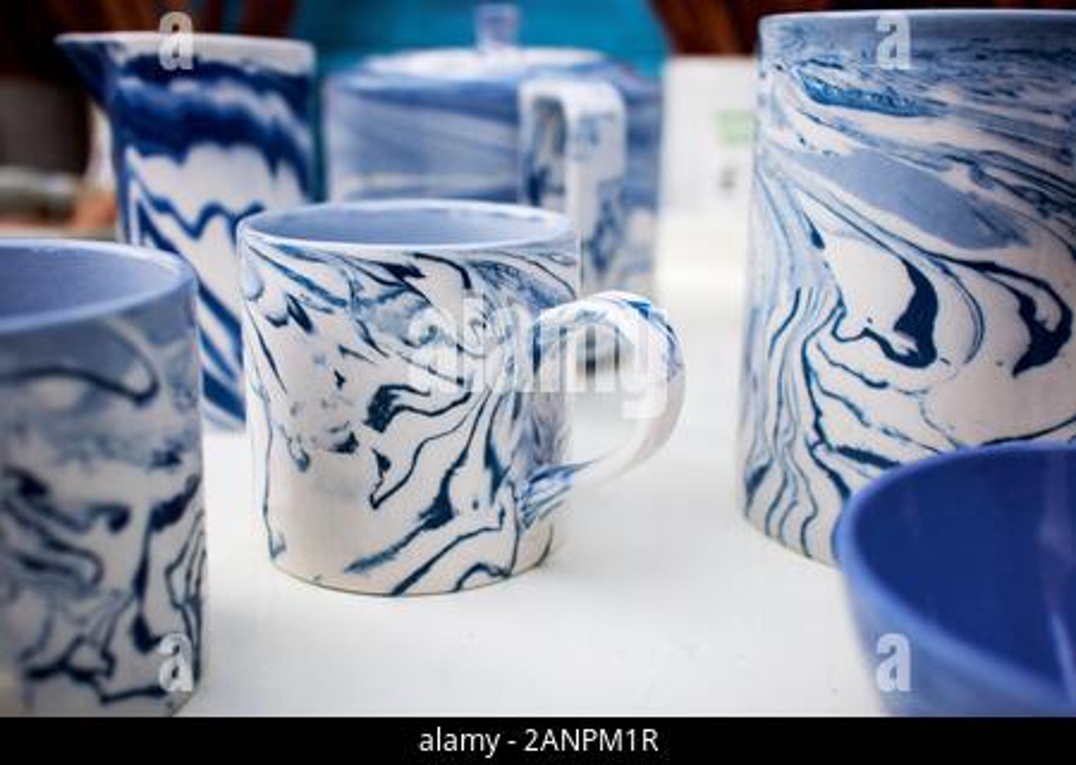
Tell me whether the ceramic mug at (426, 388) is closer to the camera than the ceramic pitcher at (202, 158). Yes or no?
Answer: Yes
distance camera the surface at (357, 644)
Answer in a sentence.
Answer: The surface at (357, 644) appears at a camera distance of 0.479 m.
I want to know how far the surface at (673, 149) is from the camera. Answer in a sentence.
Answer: The z-distance from the camera to the surface at (673, 149) is 0.869 m.
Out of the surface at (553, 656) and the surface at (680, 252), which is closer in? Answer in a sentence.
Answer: When the surface at (553, 656) and the surface at (680, 252) are compared by distance to the camera, the closer is the surface at (553, 656).
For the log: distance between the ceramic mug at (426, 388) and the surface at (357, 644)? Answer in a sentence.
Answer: A string stretched from the ceramic mug at (426, 388) to the surface at (357, 644) would measure 0.070 m.
